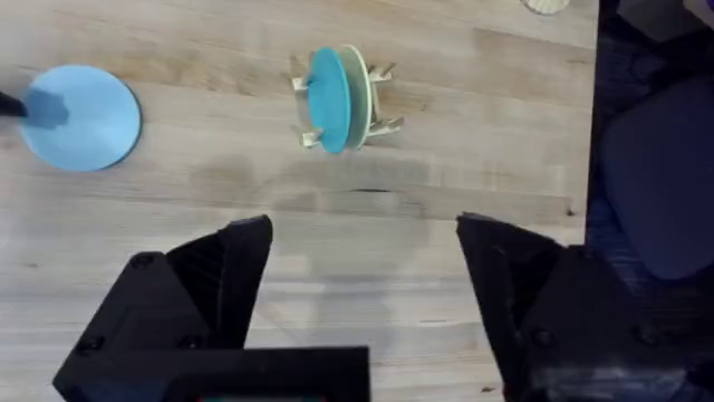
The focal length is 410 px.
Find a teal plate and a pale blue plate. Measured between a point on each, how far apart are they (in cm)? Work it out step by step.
Teal plate: at (328, 88), depth: about 44.2 cm
Pale blue plate: at (83, 122), depth: about 44.3 cm
Difference in the image plane: about 26.9 cm
Depth difference = 44.3 - 44.2 = 0.1 cm
Distance = sqrt(difference in the image plane^2 + depth difference^2) = sqrt(26.9^2 + 0.1^2) = 26.9 cm
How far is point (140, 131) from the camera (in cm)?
46.1
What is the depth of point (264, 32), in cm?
49.8
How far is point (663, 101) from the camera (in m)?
1.145
